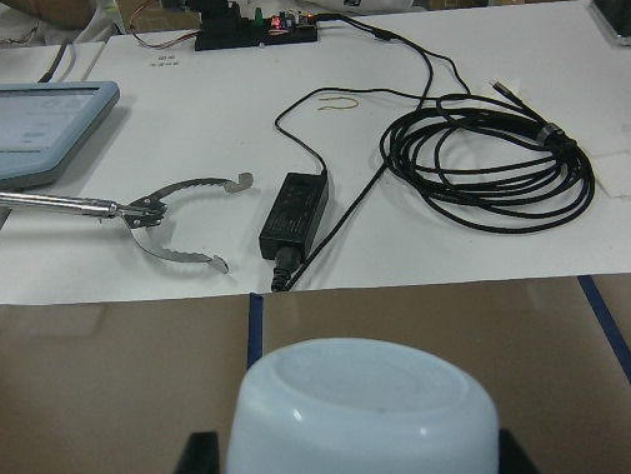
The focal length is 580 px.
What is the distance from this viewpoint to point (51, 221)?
2.075ft

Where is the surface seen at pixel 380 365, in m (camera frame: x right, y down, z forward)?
(0.016, 0.032, 0.145)

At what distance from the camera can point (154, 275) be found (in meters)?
0.561

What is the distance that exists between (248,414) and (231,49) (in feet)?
2.884

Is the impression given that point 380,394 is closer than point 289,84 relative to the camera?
Yes

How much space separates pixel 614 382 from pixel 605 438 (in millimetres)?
41

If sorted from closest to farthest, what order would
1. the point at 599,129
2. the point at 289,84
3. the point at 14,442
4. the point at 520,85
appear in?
the point at 14,442, the point at 599,129, the point at 520,85, the point at 289,84

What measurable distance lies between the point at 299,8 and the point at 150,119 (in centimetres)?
49.1

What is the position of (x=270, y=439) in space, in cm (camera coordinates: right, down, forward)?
(-1.0, 4.3, 12.3)

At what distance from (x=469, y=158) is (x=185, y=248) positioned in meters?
0.330

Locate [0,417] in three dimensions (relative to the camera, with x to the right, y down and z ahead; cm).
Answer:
(-20.2, 11.6, 36.7)

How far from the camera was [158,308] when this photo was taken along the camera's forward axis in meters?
0.427

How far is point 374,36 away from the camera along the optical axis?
0.930 m

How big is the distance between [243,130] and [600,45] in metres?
0.536

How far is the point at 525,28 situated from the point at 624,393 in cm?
71.6

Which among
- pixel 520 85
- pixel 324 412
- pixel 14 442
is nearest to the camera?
pixel 324 412

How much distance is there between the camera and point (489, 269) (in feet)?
1.776

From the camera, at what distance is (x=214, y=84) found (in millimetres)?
850

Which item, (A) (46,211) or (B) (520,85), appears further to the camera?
(B) (520,85)

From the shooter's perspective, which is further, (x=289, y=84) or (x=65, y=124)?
(x=289, y=84)

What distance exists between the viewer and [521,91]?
2.526 feet

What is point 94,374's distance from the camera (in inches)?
15.27

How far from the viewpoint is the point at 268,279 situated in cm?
54.7
